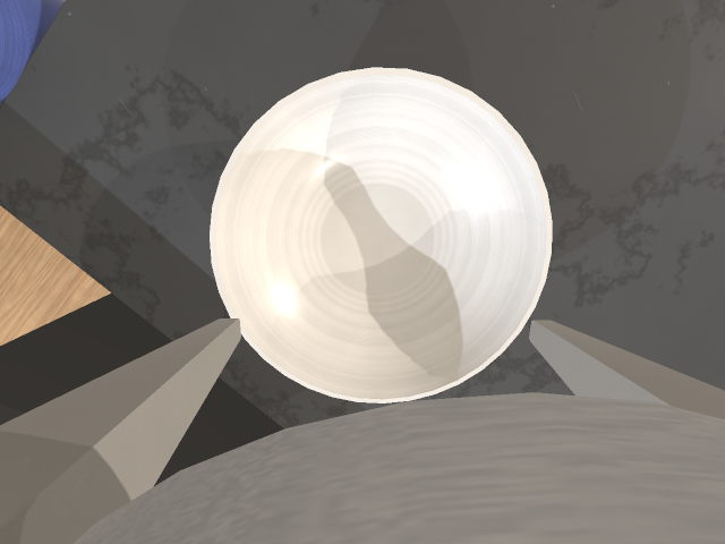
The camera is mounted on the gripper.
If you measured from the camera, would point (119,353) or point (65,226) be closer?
Point (65,226)

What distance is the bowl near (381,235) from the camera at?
Approximately 23.3 centimeters

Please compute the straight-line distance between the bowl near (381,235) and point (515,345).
Approximately 13.2 centimeters

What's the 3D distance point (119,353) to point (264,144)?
Approximately 62.2 centimeters

